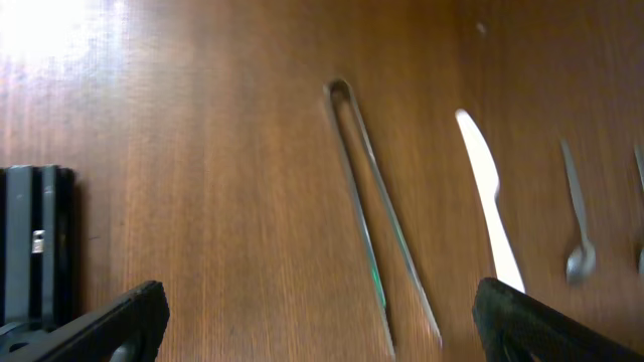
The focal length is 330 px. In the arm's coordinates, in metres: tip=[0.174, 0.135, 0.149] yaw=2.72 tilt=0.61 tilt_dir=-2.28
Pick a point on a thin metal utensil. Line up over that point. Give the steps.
Thin metal utensil: at (338, 85)
Spot straight below the gripper: (281, 250)
Error right in the image: about 0.044 m
Error up in the image: about 0.136 m
Image right, in the arm's axes = (cos(yaw), sin(yaw)) = (cos(2.72), sin(2.72)) = (-0.912, 0.409)
Image up, in the arm's axes = (-sin(yaw), cos(yaw)) = (-0.409, -0.912)
Move = error right * image right + error up * image up = 0.044 * (-0.912, 0.409) + 0.136 * (-0.409, -0.912) = (-0.096, -0.106) m
Target = tip + move = (0.174, 0.135) + (-0.096, -0.106) = (0.078, 0.029) m
Length of the move = sqrt((-0.096)^2 + (-0.106)^2) = 0.143 m
Lined up before moving (within 0.02 m)? 0.143 >= 0.02, so no
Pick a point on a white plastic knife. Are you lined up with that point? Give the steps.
White plastic knife: at (486, 176)
Spot straight below the gripper: (281, 250)
Error right in the image: about 0.179 m
Error up in the image: about 0.064 m
Image right, in the arm's axes = (cos(yaw), sin(yaw)) = (cos(2.72), sin(2.72)) = (-0.912, 0.409)
Image up, in the arm's axes = (-sin(yaw), cos(yaw)) = (-0.409, -0.912)
Move = error right * image right + error up * image up = 0.179 * (-0.912, 0.409) + 0.064 * (-0.409, -0.912) = (-0.189, 0.015) m
Target = tip + move = (0.174, 0.135) + (-0.189, 0.015) = (-0.015, 0.150) m
Length of the move = sqrt((-0.189)^2 + 0.015^2) = 0.190 m
Lined up (within 0.02 m)? 0.190 >= 0.02, so no
